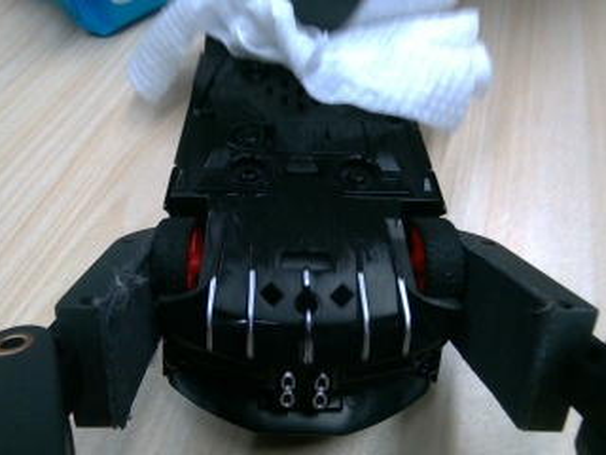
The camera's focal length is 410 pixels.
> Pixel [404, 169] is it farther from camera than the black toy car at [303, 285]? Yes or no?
Yes.
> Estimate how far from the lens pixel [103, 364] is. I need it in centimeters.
6.3 centimeters.
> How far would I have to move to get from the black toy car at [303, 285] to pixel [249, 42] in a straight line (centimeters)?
7.7 centimeters.
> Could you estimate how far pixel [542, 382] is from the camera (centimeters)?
6.8 centimeters.
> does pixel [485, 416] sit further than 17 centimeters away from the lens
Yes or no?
No.
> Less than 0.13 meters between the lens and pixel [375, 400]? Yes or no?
Yes.
